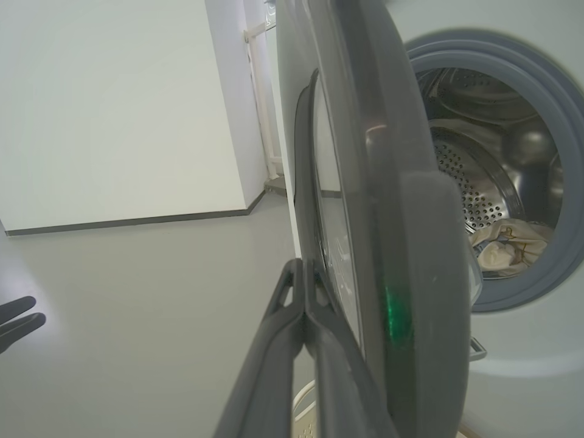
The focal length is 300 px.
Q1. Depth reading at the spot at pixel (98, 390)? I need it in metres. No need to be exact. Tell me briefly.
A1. Approximately 0.73 metres.

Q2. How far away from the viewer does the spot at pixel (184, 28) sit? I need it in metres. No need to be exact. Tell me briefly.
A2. 1.31 metres from the camera.

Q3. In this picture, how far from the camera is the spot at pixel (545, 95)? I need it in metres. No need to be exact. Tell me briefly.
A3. Depth: 0.26 metres.

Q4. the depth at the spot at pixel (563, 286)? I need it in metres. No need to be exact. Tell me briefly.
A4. 0.29 metres, roughly.

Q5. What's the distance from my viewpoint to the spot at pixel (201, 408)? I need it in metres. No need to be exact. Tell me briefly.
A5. Depth: 0.66 metres.

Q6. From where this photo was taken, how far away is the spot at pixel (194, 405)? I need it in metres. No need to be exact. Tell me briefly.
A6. 0.67 metres from the camera.

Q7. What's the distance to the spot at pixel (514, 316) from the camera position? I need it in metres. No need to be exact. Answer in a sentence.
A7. I'd estimate 0.34 metres.

